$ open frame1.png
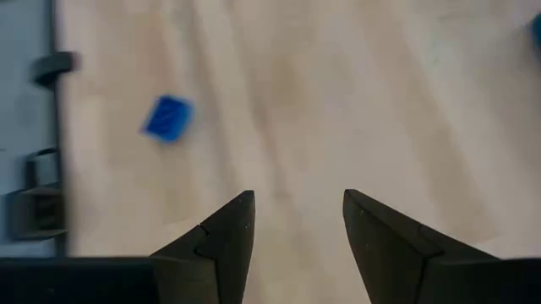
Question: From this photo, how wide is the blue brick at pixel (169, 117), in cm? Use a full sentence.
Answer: The real-world width of the blue brick at pixel (169, 117) is close to 4 centimetres.

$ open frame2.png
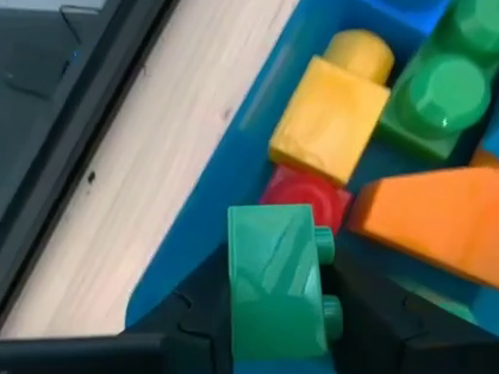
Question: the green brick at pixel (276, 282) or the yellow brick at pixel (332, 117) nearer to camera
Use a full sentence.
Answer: In this photo, of the green brick at pixel (276, 282) and the yellow brick at pixel (332, 117), the one closer to the camera is the green brick.

